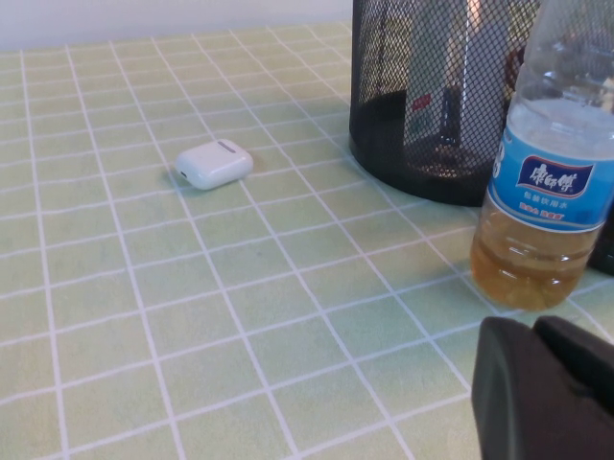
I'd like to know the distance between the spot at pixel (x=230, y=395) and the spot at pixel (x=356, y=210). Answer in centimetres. ~18.3 cm.
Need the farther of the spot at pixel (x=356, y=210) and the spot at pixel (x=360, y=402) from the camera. The spot at pixel (x=356, y=210).
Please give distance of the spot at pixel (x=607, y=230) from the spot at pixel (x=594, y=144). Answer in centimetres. ~10.7 cm.
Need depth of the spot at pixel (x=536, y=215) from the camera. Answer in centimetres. ~30.7 cm.
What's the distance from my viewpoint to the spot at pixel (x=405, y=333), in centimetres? ~33.2 cm.
